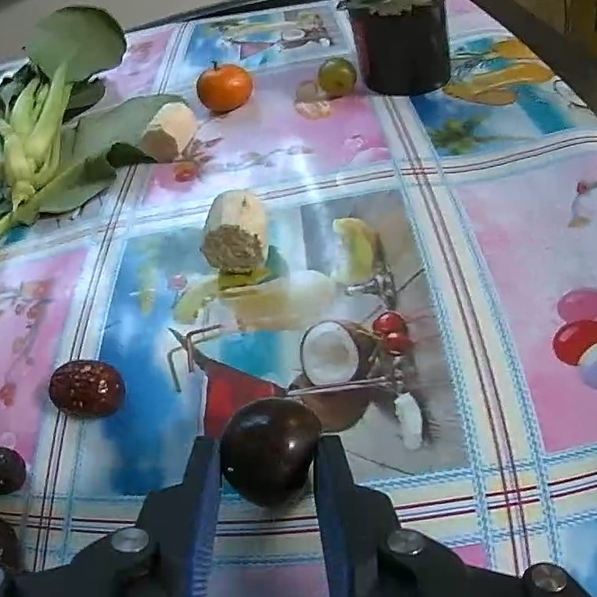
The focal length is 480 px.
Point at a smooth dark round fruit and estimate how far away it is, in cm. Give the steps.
Position in the image: (267, 446)
Edge pixels: (251, 501), (282, 398)
Span in pixels = sqrt((282 - 251)^2 + (501 - 398)^2) = 108 px
Physical span ≈ 2.6 cm
Distance = focal length * physical span / span in pixels = 480 * 2.6 / 108 = 11.6 cm
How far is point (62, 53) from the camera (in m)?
0.27
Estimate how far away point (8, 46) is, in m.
0.88
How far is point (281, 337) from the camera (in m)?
0.15
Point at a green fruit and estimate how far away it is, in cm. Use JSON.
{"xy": [336, 78], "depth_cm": 22.7}
